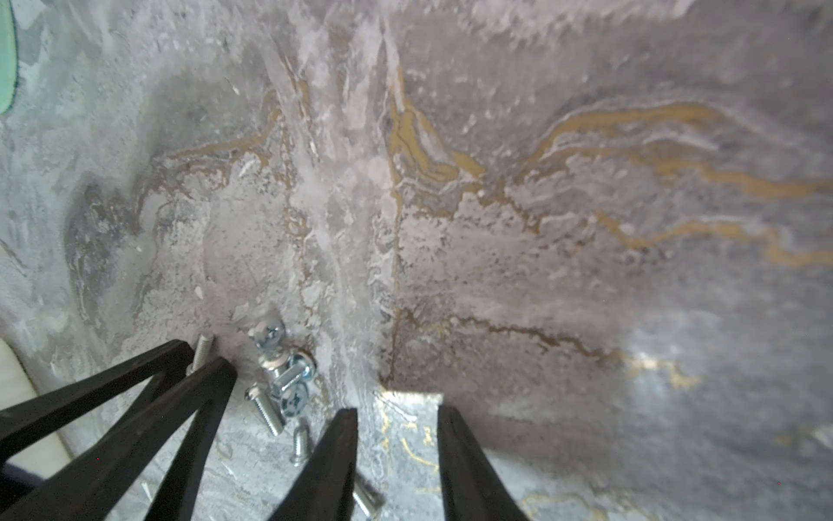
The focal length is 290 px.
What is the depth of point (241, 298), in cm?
12.6
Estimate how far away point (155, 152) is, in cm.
12.9
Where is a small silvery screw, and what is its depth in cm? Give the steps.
Pixel: (256, 395)
Edge pixels: (249, 387), (282, 430)
Apparent size = sqrt((282 - 249)^2 + (430 - 387)^2) = 54 px
Physical size ≈ 2.4 cm
Depth = focal length * physical size / apparent size = 290 * 2.4 / 54 = 12.9 cm
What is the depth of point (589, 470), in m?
0.081
